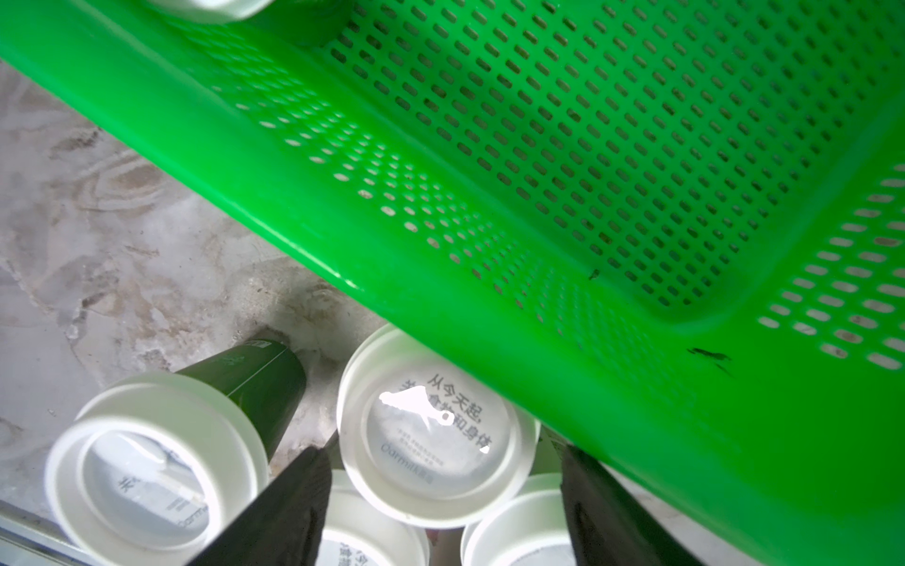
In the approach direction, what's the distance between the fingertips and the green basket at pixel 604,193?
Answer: 10 centimeters
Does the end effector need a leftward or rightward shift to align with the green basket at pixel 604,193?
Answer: Right
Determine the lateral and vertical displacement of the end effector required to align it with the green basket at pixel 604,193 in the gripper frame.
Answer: 8 centimeters right, 5 centimeters up
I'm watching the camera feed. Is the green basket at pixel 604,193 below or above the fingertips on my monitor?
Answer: Above
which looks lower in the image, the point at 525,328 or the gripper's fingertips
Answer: The gripper's fingertips
